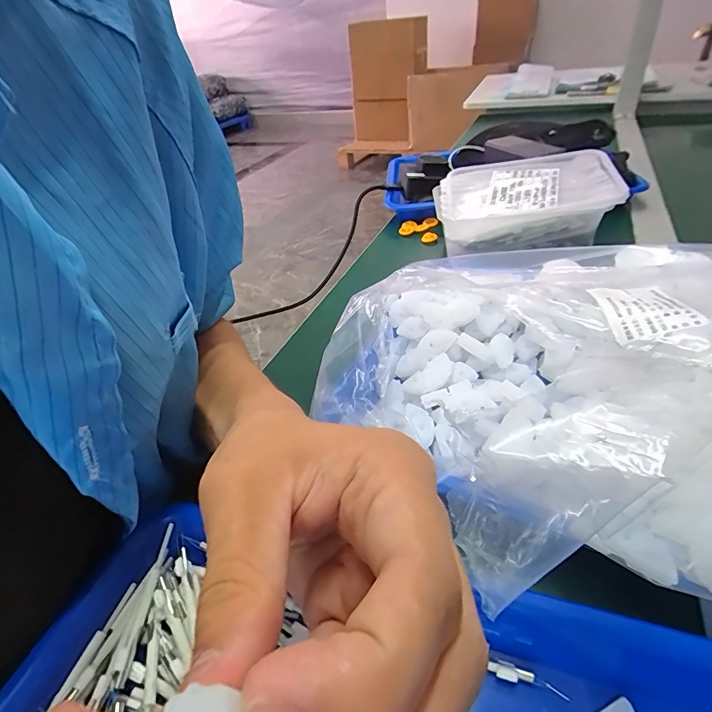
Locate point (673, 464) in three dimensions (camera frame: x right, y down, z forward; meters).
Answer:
(0.142, 0.049, 0.192)

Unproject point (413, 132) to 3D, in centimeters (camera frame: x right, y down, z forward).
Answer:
(34.3, -134.5, 257.4)

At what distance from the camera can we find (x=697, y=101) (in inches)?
35.41

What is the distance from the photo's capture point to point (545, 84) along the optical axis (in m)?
0.922

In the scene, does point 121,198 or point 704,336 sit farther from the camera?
point 704,336

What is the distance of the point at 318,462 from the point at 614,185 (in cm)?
44.3

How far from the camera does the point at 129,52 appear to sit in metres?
0.168

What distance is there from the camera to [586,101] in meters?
0.930

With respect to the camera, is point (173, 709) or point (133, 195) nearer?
point (173, 709)

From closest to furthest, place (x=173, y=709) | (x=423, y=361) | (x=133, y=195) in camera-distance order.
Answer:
(x=173, y=709)
(x=133, y=195)
(x=423, y=361)

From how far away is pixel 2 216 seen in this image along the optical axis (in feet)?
0.376

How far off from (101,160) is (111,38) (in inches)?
1.79

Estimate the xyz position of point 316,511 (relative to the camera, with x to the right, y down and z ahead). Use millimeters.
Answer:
(-12, 46, 126)

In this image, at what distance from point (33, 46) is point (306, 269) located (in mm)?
1949

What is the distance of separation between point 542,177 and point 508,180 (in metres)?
0.034

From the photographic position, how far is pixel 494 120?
40.01 inches

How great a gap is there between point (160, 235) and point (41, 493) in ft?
0.443

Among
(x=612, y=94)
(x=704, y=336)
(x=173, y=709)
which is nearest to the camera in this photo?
(x=173, y=709)

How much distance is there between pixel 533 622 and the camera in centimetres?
18.0

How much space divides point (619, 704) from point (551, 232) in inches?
14.83

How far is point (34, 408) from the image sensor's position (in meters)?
0.137

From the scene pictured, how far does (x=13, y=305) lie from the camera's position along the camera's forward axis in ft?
0.397

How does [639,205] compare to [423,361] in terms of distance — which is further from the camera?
[639,205]
